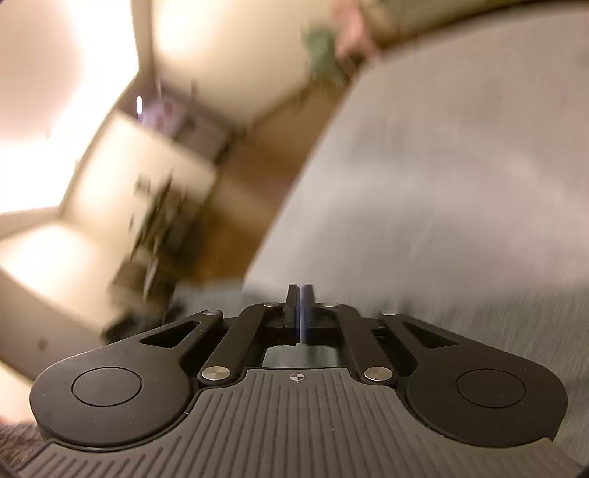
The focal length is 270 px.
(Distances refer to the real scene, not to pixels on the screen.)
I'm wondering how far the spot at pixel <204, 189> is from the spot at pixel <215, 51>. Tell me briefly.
approx 6.8 feet
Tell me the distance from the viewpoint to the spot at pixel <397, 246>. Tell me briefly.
Roughly 1.0 feet.
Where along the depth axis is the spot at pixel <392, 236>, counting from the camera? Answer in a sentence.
Its depth is about 1.0 feet.
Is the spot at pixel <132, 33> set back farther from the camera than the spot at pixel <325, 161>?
Yep.
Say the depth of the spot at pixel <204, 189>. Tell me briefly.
Close to 12.9 feet.
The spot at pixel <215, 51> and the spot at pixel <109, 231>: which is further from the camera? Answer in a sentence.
I'd go with the spot at pixel <109, 231>.
